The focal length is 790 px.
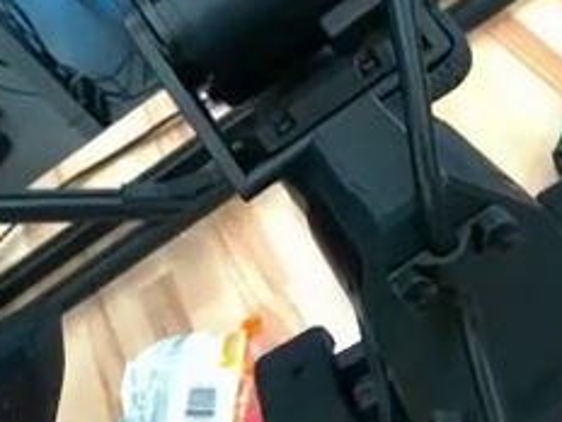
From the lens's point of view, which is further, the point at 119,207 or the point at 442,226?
the point at 119,207

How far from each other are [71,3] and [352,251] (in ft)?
7.643

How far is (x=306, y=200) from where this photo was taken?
243mm

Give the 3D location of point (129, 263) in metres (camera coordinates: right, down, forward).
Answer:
(-0.133, 0.045, 0.691)

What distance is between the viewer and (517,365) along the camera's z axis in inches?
8.63

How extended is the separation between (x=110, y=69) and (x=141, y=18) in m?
1.963

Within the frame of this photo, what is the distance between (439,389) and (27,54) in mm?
1749

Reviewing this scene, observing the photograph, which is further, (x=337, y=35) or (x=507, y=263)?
(x=337, y=35)

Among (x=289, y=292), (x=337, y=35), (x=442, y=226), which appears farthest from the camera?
(x=289, y=292)

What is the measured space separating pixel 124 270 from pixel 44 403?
0.607 meters

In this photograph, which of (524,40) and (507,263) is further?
(524,40)

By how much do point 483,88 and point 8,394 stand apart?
1.884 ft

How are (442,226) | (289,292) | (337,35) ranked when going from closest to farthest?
(442,226) → (337,35) → (289,292)

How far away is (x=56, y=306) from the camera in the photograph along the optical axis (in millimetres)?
693

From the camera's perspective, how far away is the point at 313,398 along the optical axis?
1.080ft

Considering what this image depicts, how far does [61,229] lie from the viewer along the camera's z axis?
2.417ft

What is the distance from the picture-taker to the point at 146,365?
56.5 centimetres

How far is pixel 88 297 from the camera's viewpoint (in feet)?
2.292

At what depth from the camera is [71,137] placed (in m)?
2.113

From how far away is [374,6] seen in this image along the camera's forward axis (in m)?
0.234

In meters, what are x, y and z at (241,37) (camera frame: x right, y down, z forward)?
(-0.012, -0.050, 0.230)

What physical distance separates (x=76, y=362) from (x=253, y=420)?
0.212m

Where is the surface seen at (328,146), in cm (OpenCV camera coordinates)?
(1.3, -1.8, 22.4)
